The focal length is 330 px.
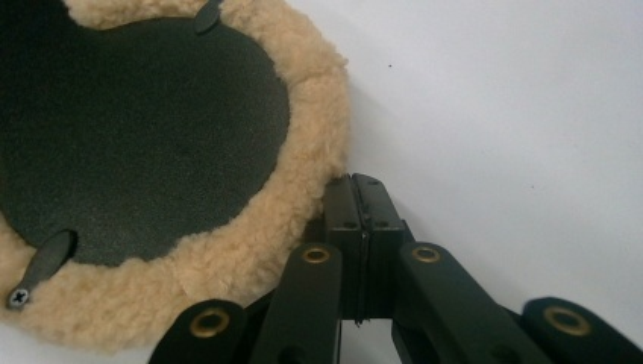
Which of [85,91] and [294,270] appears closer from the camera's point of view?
[294,270]

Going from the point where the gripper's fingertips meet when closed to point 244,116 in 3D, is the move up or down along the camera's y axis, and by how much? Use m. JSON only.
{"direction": "up", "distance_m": 0.032}

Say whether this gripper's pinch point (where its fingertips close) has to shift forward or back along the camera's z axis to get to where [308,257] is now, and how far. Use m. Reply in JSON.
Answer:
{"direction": "back", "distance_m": 0.042}

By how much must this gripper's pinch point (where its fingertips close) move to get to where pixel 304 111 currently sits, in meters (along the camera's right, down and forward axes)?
(-0.014, -0.032, -0.003)

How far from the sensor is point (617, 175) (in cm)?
12.1

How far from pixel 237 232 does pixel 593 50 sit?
16.9cm

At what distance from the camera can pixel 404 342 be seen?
7.0 cm

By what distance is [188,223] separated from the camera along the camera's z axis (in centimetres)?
9.9

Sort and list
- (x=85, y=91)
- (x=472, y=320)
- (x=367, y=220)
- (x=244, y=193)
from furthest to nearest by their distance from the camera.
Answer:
(x=85, y=91)
(x=244, y=193)
(x=367, y=220)
(x=472, y=320)

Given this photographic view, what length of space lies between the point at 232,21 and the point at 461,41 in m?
0.10

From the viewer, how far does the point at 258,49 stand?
13.2 cm

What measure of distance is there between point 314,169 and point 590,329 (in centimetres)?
7.1

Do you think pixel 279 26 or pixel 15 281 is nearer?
pixel 15 281

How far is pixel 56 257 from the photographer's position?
9.5 centimetres

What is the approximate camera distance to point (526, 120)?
0.13 meters

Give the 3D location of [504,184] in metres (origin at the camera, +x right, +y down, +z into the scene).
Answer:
(0.067, 0.000, 0.119)

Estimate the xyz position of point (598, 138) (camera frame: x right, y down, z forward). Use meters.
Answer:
(0.108, -0.017, 0.127)

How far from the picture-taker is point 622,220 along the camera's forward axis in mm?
114

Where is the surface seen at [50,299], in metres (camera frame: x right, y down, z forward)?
(-0.074, 0.032, 0.089)

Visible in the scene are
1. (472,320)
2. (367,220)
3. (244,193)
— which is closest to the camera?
(472,320)

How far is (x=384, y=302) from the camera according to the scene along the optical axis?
0.08m

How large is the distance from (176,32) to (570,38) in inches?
6.85

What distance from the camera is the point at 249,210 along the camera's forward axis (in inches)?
3.84

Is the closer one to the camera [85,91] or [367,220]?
[367,220]

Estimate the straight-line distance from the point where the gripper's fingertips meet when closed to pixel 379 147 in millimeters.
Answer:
29

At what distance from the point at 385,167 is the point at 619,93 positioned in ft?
0.34
